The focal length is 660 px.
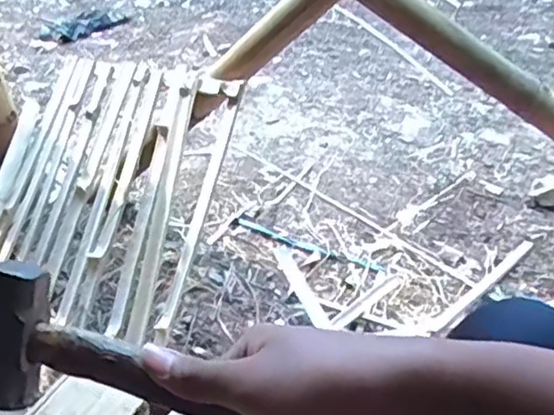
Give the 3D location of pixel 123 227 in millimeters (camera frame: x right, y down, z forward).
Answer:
(-317, 42, 1347)

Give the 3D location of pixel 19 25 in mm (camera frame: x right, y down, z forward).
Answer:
(-871, -617, 2183)

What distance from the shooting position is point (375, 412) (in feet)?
1.05

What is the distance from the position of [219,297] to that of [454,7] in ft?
4.91

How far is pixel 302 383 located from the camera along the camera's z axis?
0.32 metres

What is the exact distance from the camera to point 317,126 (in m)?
1.63

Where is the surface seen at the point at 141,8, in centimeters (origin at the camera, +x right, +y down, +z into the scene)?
(-47.3, -69.8, 228.1)

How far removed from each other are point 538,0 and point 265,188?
1208 mm

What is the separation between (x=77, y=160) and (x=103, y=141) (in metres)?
0.07

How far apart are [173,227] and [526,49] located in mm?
1144

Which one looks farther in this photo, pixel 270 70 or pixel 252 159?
pixel 270 70

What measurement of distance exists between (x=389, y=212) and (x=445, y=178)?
166mm

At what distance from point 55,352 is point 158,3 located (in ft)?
6.98

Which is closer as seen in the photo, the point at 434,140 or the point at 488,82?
the point at 488,82

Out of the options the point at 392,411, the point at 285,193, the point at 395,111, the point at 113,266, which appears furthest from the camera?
the point at 395,111

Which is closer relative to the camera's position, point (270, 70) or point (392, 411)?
point (392, 411)

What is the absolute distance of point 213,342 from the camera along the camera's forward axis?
1103mm

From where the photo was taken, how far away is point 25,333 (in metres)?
0.35

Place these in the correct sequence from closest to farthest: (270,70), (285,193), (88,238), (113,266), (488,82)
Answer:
(488,82) → (88,238) → (113,266) → (285,193) → (270,70)

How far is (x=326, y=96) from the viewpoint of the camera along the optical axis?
1.76 meters

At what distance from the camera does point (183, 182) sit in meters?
1.47

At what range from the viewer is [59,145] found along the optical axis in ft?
4.01

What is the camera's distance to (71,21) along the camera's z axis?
7.079 ft
